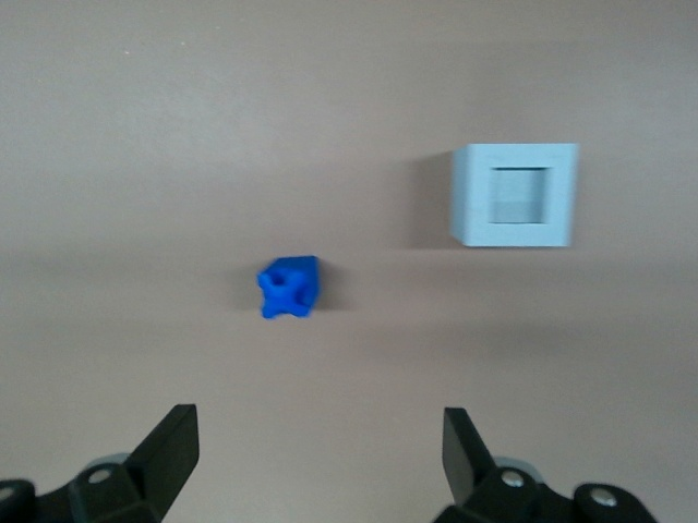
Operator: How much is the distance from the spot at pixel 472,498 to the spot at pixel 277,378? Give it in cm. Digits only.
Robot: 43.4
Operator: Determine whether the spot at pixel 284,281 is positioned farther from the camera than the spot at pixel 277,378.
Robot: no
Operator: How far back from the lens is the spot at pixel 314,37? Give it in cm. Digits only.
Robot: 42.5
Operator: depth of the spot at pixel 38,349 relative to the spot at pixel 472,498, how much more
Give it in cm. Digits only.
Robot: 41.3
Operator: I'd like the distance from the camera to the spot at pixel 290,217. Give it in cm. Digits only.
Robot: 46.1
